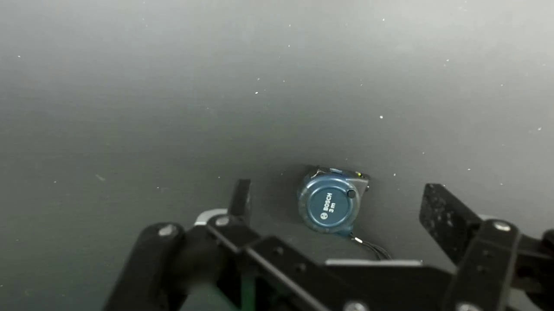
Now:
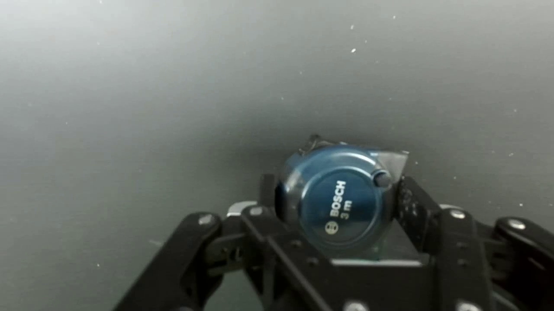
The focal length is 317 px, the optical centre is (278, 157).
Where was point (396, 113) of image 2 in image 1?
[276, 138]
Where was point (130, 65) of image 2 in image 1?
[119, 59]
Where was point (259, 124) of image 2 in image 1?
[190, 120]
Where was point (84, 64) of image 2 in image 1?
[91, 50]
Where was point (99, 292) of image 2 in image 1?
[49, 204]
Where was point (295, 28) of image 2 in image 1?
[225, 69]
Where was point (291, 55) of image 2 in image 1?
[219, 84]
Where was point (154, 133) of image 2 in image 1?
[121, 105]
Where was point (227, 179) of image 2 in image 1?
[160, 149]
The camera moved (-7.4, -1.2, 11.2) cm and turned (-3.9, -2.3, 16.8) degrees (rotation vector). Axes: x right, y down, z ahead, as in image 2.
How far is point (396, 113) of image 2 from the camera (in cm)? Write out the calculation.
In image 1: (276, 138)
Lens distortion: small
Corrected for the turn = (276, 138) rotated by (3.9, 2.3, -16.8) degrees = (280, 116)
Disparity in x = 280 - 396 = -116 px
Pixels from centre = 280 - 278 = 2 px
Depth = (focal length * move right - pixels from centre * move ahead) / disparity = (317 * (-7.4) - 2 * 11.2) / (-116) = (-2345.8 - 22.4) / (-116) = -2368.2 / (-116) = 20.4 cm
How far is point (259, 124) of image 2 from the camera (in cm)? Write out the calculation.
In image 1: (190, 120)
Lens distortion: small
Corrected for the turn = (190, 120) rotated by (3.9, 2.3, -16.8) degrees = (193, 124)
Disparity in x = 193 - 259 = -66 px
Pixels from centre = 193 - 278 = -85 px
Depth = (focal length * move right - pixels from centre * move ahead) / disparity = (317 * (-7.4) - (-85) * 11.2) / (-66) = (-2345.8 - (-952)) / (-66) = -1393.8 / (-66) = 21.1 cm
